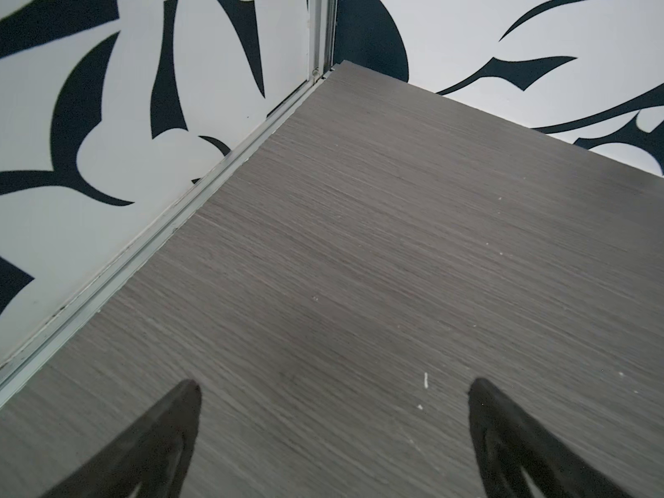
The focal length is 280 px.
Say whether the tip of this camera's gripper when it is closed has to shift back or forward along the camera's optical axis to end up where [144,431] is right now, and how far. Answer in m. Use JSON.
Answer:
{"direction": "back", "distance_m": 0.025}

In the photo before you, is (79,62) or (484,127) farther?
(484,127)

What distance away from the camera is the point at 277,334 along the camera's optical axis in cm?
21.9

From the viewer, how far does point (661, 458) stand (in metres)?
0.200

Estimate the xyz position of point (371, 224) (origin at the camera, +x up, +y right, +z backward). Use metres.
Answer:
(0.024, 0.040, -0.284)

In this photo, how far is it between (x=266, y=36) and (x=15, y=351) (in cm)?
41.8

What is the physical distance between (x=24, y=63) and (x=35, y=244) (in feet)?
0.421

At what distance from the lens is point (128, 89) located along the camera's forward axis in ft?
0.790

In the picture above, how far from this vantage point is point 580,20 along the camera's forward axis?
0.333 metres

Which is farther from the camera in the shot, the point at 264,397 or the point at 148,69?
the point at 148,69

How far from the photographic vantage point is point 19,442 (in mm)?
173

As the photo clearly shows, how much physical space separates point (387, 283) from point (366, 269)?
2.2 cm

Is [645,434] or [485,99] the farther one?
[485,99]

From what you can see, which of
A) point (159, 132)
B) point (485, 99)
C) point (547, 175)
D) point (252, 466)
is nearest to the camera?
point (252, 466)

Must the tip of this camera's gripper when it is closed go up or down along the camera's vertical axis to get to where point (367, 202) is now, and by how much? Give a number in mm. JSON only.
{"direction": "up", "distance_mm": 95}

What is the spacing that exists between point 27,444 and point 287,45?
18.78 inches

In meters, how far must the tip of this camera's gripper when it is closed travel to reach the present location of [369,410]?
0.121

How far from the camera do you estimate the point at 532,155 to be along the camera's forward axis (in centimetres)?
36.8

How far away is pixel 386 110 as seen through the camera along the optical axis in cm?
38.9

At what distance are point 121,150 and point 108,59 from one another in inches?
2.78

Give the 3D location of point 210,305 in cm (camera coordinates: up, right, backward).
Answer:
(-4.2, -9.9, -22.7)

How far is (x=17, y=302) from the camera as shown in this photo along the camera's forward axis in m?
0.233

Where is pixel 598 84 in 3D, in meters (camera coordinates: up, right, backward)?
(0.206, 0.355, -0.365)

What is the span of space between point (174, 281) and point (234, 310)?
0.190 ft

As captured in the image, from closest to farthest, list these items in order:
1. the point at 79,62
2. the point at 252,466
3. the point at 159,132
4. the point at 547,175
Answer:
the point at 252,466
the point at 79,62
the point at 159,132
the point at 547,175

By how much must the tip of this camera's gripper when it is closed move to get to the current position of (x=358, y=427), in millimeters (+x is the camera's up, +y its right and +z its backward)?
(-65, 19, -97)

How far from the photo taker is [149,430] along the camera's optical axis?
72 mm
